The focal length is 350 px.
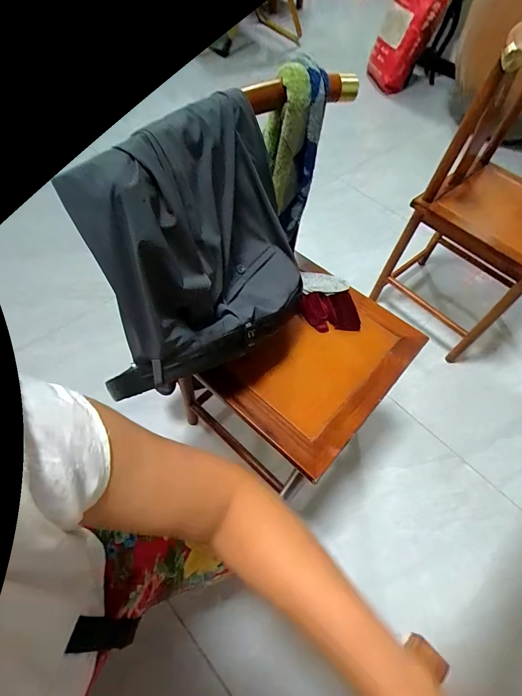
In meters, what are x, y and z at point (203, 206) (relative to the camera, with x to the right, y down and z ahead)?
(-0.067, -0.165, 0.415)

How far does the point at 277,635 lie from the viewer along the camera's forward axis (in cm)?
74.7

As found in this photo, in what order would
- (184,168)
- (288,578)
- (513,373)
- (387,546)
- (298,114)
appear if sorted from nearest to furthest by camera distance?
(288,578) → (184,168) → (298,114) → (387,546) → (513,373)

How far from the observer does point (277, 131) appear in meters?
0.56

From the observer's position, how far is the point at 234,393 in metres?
0.59

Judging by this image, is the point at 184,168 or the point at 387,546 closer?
the point at 184,168

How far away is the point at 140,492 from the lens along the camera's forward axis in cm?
30.4

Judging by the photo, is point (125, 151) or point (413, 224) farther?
point (413, 224)

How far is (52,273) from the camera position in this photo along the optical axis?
14.96 inches

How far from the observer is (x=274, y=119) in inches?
21.50

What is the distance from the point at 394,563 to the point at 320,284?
26.56 inches

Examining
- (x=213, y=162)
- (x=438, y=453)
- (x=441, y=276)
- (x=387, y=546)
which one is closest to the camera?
(x=213, y=162)

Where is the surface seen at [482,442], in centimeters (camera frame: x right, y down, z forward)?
(64.2, 27.5, 102.6)

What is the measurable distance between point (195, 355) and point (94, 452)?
0.24 meters

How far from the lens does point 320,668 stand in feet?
2.36

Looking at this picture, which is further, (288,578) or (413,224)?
(413,224)

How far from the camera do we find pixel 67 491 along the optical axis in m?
0.24

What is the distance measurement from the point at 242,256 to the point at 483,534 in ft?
3.06

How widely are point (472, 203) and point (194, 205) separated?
0.99 metres

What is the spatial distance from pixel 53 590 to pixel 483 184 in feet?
4.59

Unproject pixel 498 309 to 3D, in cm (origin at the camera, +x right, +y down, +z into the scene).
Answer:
(67.8, -10.9, 101.0)

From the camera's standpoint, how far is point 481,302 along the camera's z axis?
141.6cm

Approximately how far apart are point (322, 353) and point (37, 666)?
548mm
